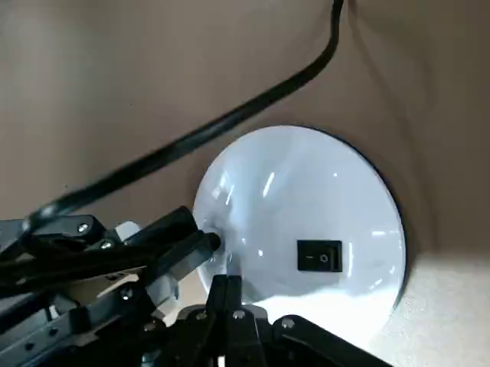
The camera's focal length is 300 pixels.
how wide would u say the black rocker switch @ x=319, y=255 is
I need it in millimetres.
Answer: Just about 24 millimetres.
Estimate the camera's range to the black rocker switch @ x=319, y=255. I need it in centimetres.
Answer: 16.4 centimetres, roughly.
